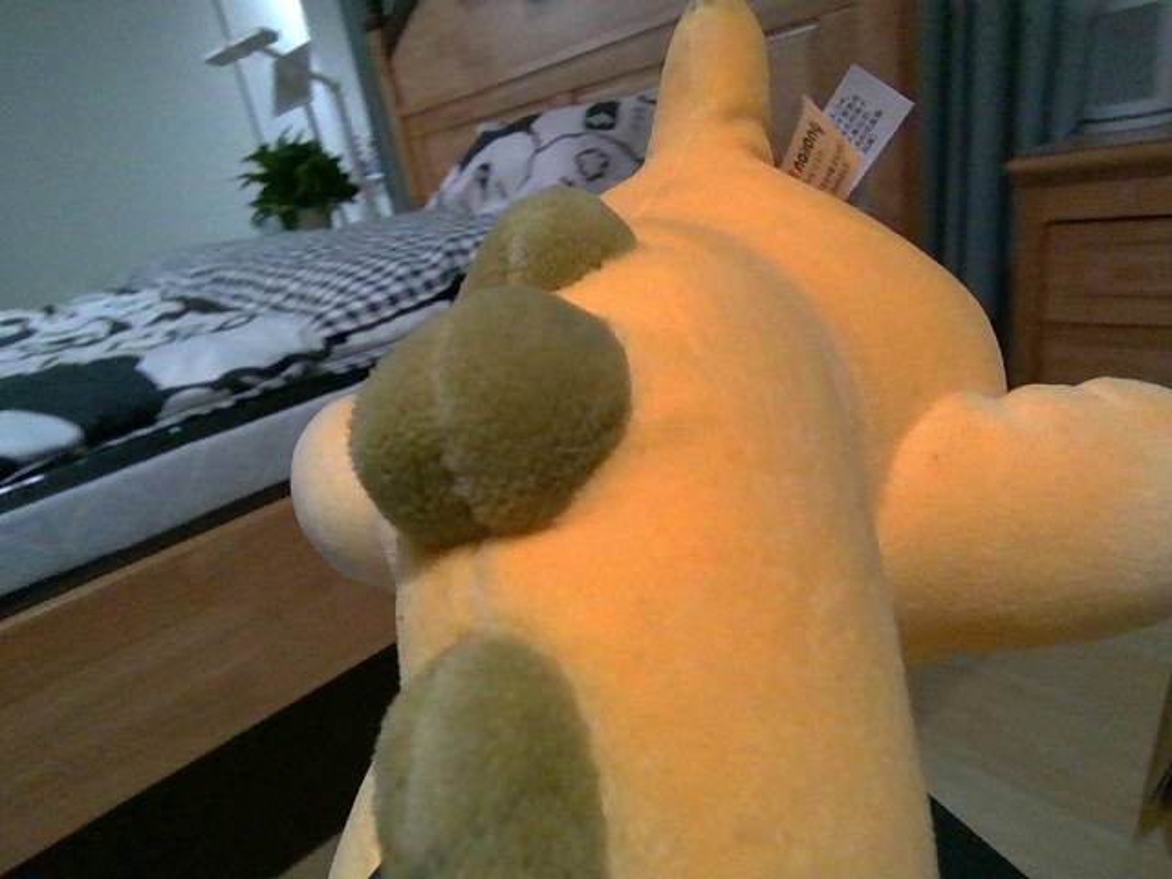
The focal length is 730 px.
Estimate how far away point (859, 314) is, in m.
0.12
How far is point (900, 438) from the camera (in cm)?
11.4
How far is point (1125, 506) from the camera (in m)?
0.11
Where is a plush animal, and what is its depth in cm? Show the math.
Position in the image: (632, 453)
Edges: (420, 332), (923, 785)
Span in the image = √((923 − 420)² + (785 − 332)²) = 677 px
Real span ≈ 6.8 cm
Distance = focal length × real span / span in the image = 730 × 6.8 / 677 = 7.3 cm
